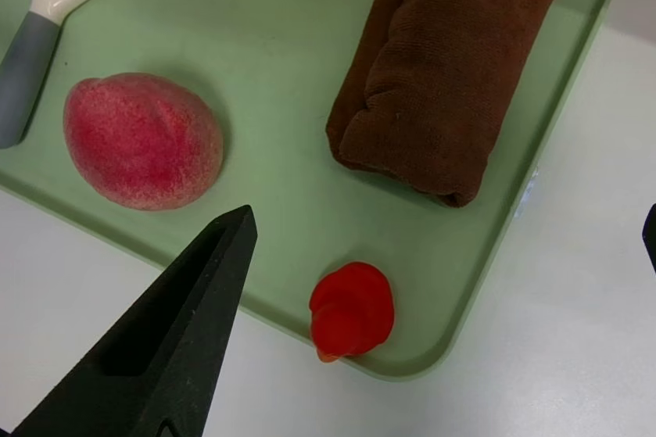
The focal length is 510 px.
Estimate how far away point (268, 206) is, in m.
0.297
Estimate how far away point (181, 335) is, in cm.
7.8
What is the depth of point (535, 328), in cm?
27.7
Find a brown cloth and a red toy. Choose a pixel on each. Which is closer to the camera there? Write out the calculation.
Brown cloth: at (457, 14), depth ≈ 22.4 cm
Red toy: at (353, 297), depth ≈ 26.4 cm
Depths: 22.4 < 26.4
Answer: brown cloth
